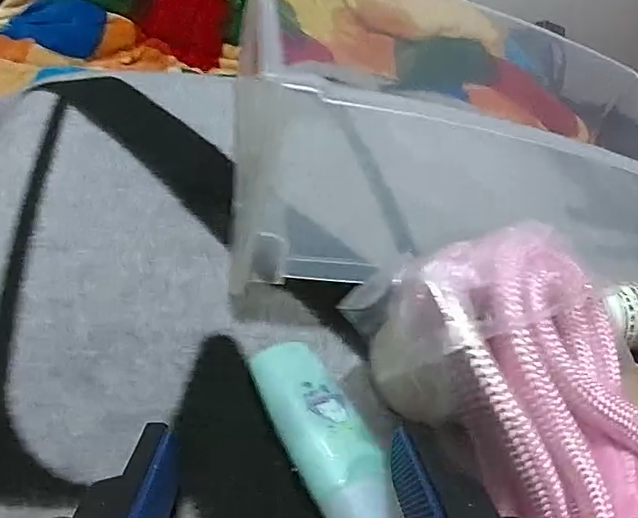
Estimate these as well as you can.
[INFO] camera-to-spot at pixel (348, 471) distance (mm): 112
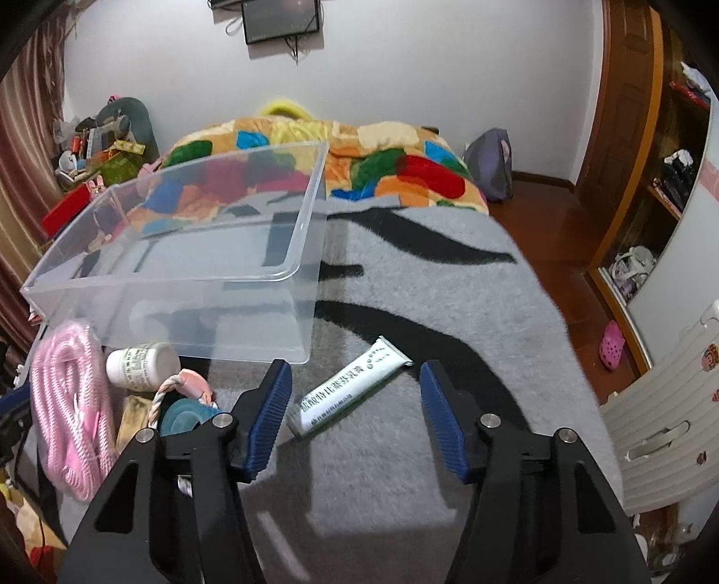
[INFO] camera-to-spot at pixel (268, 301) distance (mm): 109
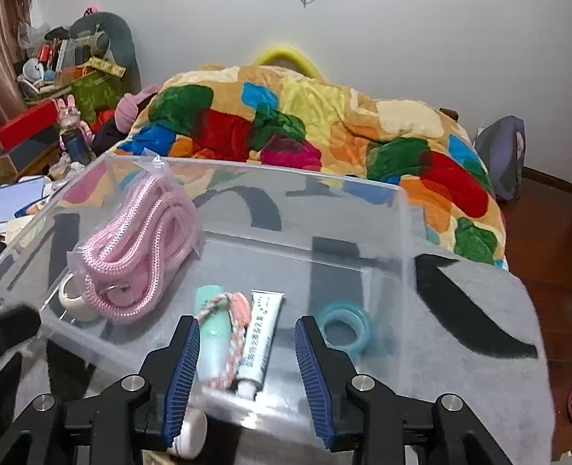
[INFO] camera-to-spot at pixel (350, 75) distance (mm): 1452
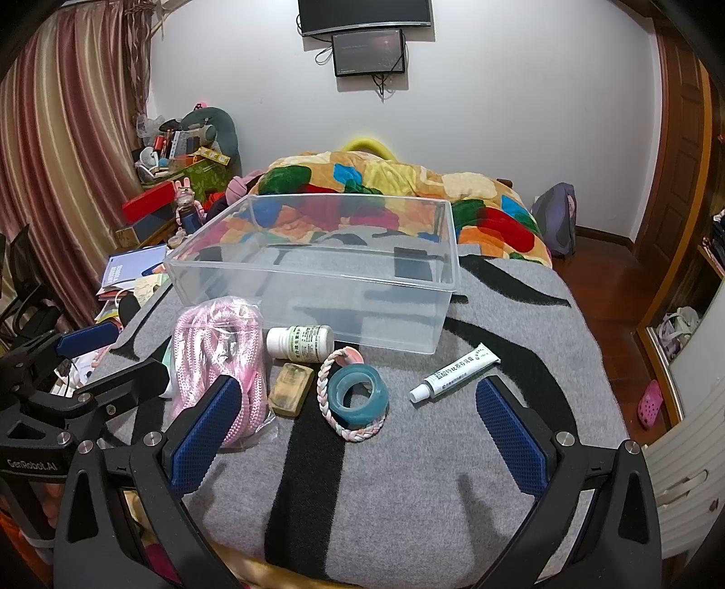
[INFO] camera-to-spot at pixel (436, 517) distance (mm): 122
